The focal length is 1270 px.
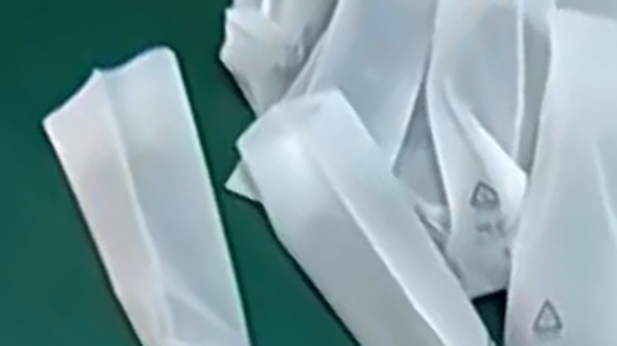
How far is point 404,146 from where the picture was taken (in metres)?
0.50

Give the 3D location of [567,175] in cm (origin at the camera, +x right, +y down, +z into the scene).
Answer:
(9.2, 0.1, 45.4)

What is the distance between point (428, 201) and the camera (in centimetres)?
48.1

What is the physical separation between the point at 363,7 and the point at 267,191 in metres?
0.09

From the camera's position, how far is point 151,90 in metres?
0.50

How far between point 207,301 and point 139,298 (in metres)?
0.02

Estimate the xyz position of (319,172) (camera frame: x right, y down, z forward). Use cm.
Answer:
(0.4, 0.0, 47.1)

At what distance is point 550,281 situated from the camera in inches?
17.37

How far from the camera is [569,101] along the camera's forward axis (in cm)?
46.8

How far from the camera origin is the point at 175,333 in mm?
423

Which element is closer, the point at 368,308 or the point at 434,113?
the point at 368,308

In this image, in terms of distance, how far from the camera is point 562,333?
432mm

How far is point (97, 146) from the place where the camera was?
1.606 ft

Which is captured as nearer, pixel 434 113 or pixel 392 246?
pixel 392 246

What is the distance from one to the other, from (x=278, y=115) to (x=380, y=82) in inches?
1.88

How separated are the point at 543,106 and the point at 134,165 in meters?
0.15

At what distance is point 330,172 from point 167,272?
0.236 feet

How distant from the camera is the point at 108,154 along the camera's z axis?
48.3cm

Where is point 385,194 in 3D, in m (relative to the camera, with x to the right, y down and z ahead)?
(0.029, 0.008, 0.473)

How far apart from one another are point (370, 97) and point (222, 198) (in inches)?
2.91
